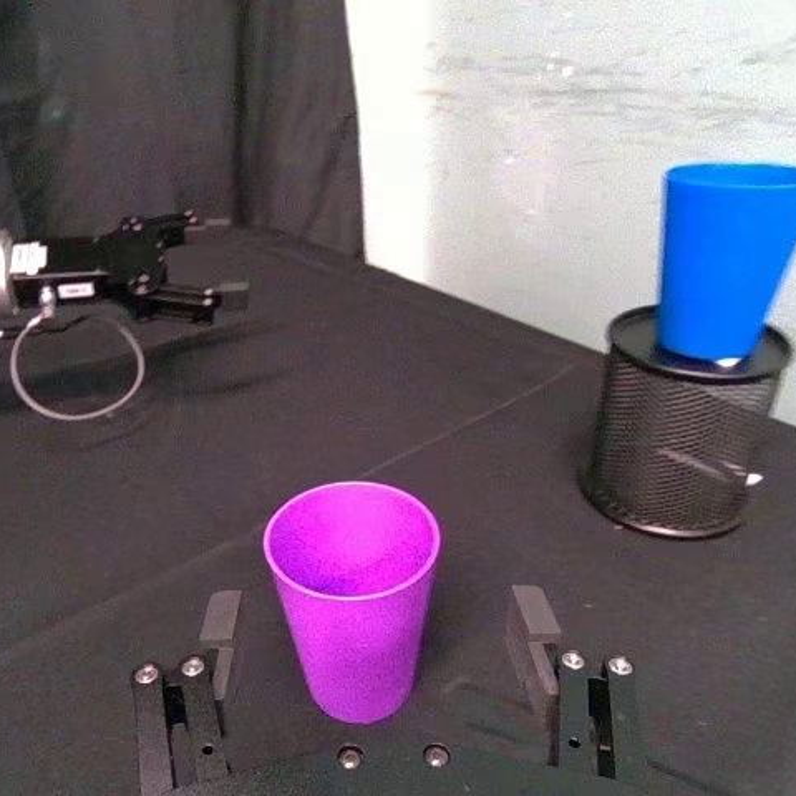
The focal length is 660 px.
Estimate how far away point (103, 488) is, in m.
0.411
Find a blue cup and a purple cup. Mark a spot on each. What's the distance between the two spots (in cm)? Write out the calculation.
Blue cup: pixel (733, 223), depth ≈ 27.3 cm
Purple cup: pixel (354, 546), depth ≈ 27.2 cm
Difference in the image plane ≈ 21.0 cm
Depth difference = 27.3 − 27.2 = 0.1 cm
Total distance = √(difference in the image plane² + depth difference²) = √(21.0² + 0.1²) = 21.0 cm
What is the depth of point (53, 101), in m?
0.779
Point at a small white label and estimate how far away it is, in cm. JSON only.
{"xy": [82, 289], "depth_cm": 42.6}
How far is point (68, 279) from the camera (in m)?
0.419
